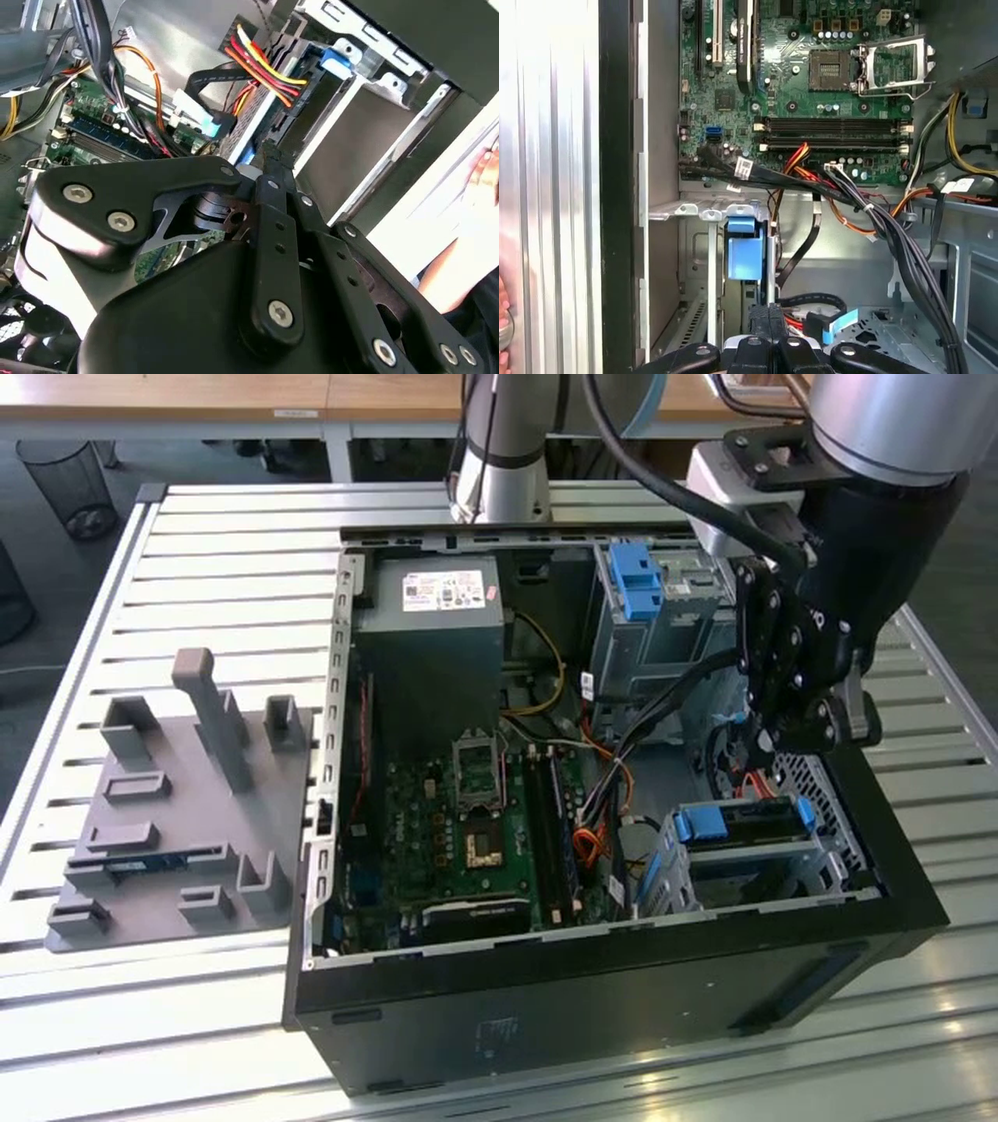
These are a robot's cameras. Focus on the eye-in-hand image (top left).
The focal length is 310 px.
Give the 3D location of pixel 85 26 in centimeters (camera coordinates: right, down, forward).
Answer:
(-10.5, -10.2, 19.7)

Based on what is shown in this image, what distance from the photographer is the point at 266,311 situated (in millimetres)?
62

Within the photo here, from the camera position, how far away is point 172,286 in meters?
0.066

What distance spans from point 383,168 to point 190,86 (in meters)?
0.127

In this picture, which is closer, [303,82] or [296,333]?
[296,333]

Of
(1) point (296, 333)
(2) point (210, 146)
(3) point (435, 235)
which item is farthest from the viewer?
(3) point (435, 235)

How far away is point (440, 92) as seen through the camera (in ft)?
0.568

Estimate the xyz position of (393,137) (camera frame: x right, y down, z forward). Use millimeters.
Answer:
(102, -34, 216)

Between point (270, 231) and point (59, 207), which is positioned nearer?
point (59, 207)

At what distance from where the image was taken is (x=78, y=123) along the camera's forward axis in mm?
301

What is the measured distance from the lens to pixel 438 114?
0.175 metres

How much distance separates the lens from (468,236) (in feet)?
1.448

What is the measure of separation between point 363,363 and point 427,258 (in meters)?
0.486

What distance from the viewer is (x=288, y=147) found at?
0.653 feet

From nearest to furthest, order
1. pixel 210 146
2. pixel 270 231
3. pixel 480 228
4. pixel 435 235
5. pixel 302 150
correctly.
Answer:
pixel 270 231
pixel 302 150
pixel 210 146
pixel 480 228
pixel 435 235

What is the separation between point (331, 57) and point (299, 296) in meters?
0.139

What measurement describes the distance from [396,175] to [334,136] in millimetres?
126

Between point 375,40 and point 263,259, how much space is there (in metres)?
0.136

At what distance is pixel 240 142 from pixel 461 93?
0.423 feet

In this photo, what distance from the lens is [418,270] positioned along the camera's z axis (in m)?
0.482

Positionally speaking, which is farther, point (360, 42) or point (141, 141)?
point (141, 141)

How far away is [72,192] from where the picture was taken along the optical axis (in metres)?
0.071

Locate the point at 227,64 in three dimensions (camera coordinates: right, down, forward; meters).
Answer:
(-0.018, -0.105, 0.268)
